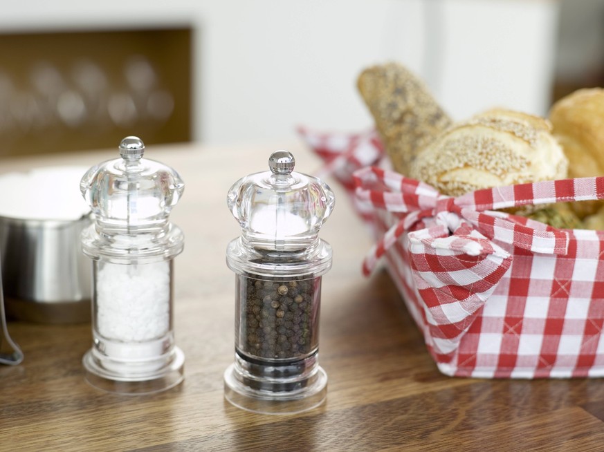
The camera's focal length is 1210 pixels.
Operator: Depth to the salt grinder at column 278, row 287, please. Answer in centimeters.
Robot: around 64.3 cm
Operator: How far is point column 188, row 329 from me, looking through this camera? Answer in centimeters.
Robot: around 74.5 cm
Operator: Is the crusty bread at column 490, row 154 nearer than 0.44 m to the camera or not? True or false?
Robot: false
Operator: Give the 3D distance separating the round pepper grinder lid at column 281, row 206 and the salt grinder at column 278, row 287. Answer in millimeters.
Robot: around 45 mm
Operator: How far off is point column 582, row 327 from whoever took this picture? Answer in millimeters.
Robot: around 691 mm
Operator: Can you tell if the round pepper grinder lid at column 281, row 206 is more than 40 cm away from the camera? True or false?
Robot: true
